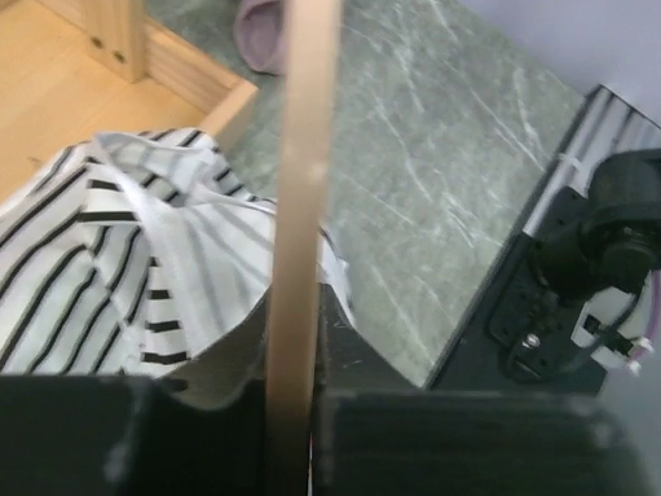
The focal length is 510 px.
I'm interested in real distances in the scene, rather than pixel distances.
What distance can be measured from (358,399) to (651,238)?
14.97 inches

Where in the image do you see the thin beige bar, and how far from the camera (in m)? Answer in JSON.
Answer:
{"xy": [307, 114], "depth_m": 0.068}

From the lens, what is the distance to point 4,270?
0.276 metres

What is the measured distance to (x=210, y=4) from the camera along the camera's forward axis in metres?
0.484

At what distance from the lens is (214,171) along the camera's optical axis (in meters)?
0.346

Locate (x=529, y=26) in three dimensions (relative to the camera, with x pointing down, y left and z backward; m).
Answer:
(-0.270, -0.243, -0.609)

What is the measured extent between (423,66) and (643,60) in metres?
0.261

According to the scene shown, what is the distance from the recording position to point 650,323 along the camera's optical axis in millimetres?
480

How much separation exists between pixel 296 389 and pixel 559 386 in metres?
0.409

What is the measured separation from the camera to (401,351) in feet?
1.309

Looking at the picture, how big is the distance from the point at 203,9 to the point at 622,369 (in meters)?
0.511

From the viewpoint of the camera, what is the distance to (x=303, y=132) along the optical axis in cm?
6.8

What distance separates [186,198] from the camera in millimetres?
324

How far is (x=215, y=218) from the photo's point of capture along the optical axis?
30.3 cm

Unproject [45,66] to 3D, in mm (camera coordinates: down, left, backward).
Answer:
(-146, 229, -397)

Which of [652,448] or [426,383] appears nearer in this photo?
[426,383]

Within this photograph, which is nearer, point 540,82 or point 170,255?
point 170,255

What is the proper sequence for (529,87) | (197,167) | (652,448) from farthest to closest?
(529,87) → (652,448) → (197,167)
